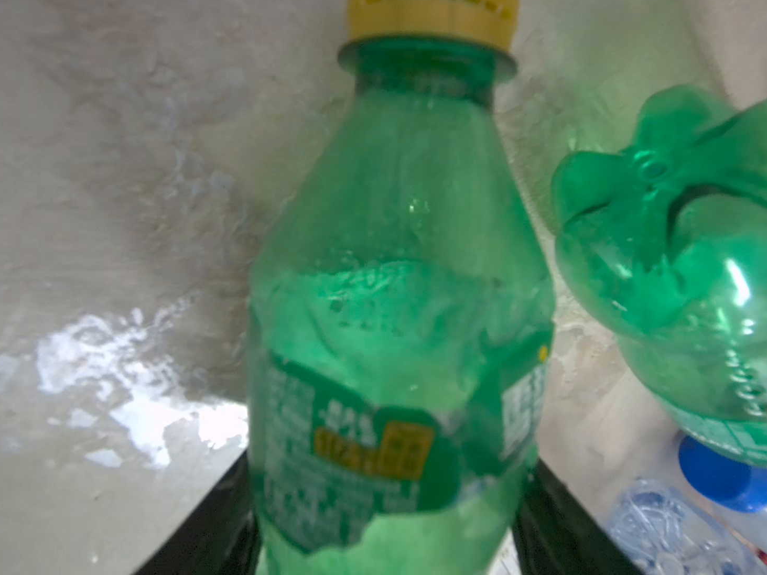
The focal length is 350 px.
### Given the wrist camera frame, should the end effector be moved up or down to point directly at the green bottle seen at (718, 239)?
Up

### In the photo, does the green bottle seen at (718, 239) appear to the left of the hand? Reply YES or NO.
NO

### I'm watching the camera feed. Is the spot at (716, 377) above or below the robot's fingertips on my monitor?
Above

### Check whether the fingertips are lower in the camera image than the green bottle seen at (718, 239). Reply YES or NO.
YES

